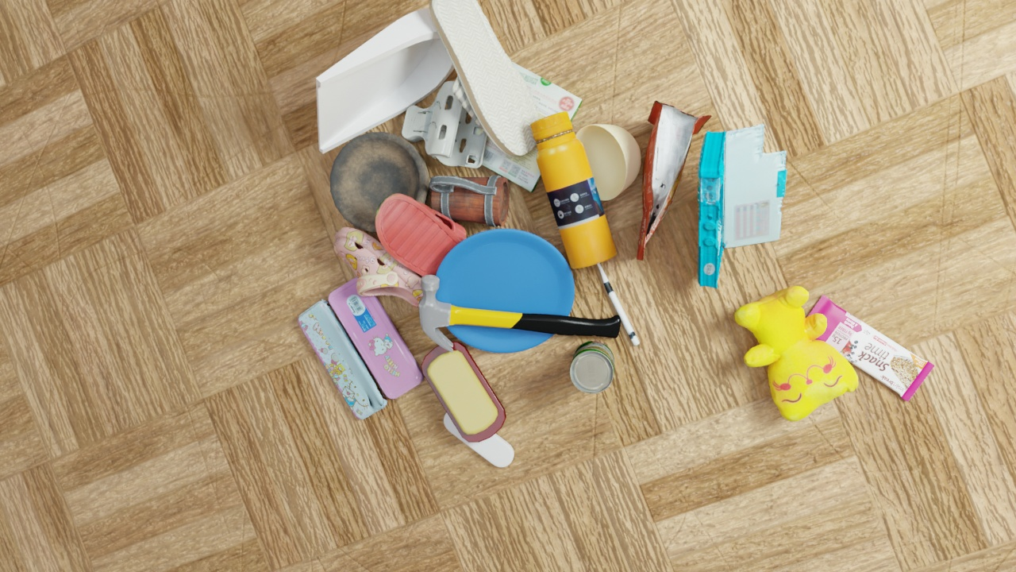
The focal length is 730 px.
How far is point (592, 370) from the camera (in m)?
1.102
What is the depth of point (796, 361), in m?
1.065
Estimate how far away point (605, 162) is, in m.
1.097
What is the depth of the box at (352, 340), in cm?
123.8
